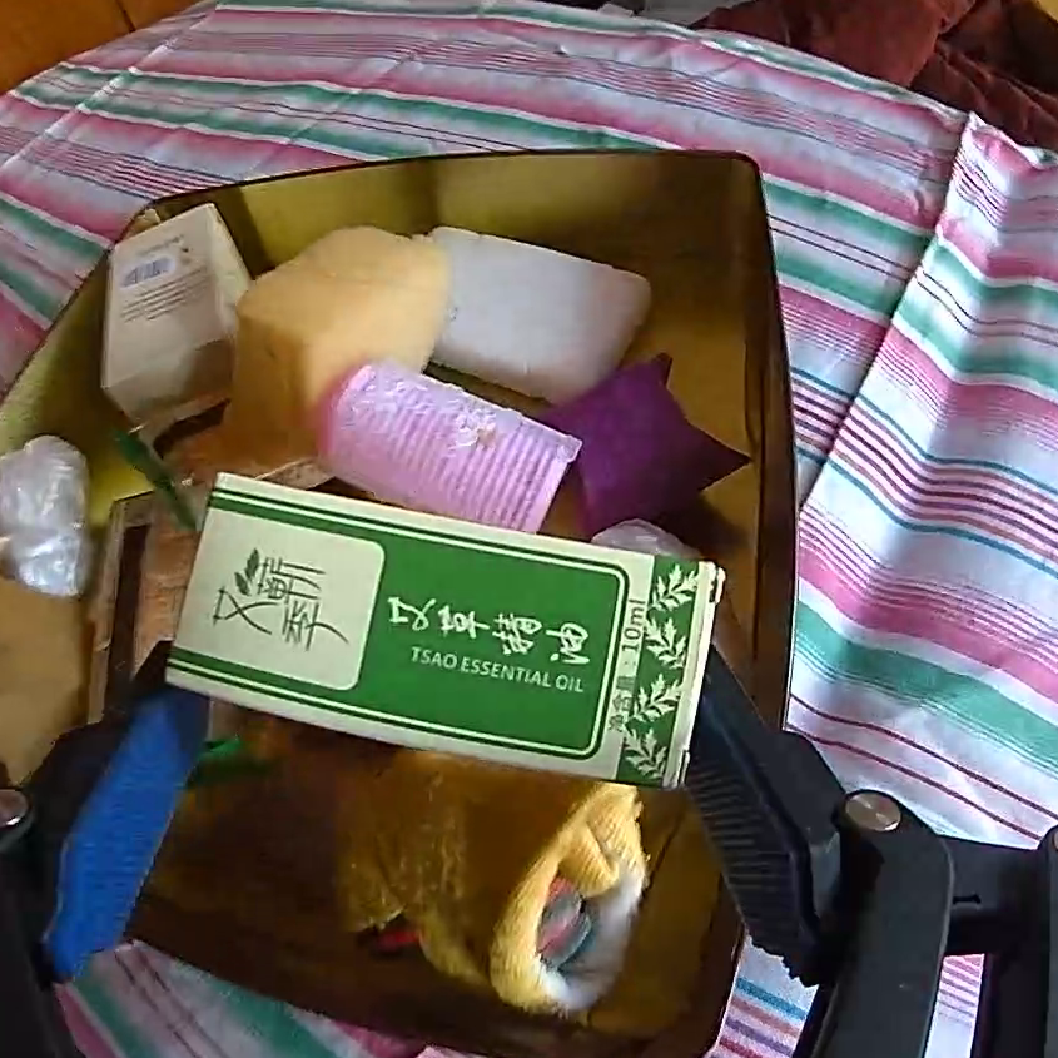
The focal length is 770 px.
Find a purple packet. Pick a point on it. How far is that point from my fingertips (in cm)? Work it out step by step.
Where the fingertips would meet: pixel (437, 659), depth ≈ 12.9 cm
Purple packet: pixel (635, 432), depth ≈ 21.4 cm
Ahead = object depth − fingertip depth = 21.4 − 12.9 = 8.5 cm
Right of the fingertips ≈ 5.7 cm
Down from the fingertips ≈ -4.1 cm
Straight-line distance = √(ahead² + right² + down²) = √(8.5² + 5.7² + (-4.1)²) = 11.0 cm
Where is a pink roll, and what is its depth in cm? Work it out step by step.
Location: (448, 432)
Edge pixels: (321, 407), (555, 495)
Apparent span = √((555 − 321)² + (495 − 407)²) = 250 px
Real span ≈ 6.6 cm
Distance = focal length × real span / apparent span = 770 × 6.6 / 250 = 20.3 cm
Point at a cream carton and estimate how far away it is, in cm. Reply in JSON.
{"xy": [168, 309], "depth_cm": 28.0}
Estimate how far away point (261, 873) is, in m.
0.195
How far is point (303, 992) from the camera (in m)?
0.134
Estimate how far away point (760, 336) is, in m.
0.224
